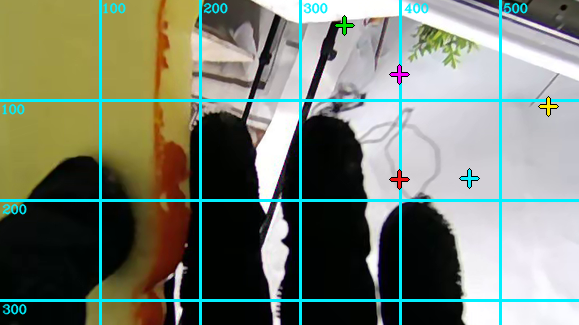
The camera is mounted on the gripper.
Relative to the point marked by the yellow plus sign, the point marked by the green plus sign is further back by 0.270 m.
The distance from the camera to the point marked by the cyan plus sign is 0.771 m.
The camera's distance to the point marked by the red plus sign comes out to 0.849 m.
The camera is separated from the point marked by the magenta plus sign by 0.881 m.
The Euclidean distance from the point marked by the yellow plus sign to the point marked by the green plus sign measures 0.433 m.
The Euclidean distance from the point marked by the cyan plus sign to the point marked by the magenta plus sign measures 0.236 m.
